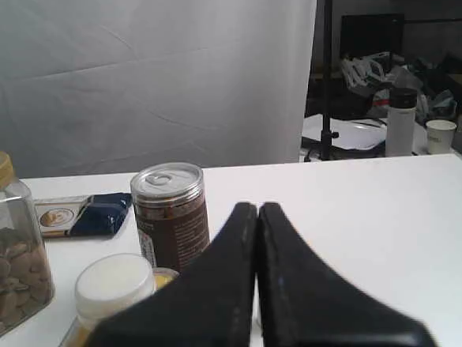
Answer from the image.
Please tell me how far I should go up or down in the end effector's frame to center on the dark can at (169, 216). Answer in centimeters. Move the gripper 12.6 cm down.
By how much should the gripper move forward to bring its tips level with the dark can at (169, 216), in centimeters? Something like 22.9 cm.
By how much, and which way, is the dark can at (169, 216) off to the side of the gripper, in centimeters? Close to 7.9 cm left.
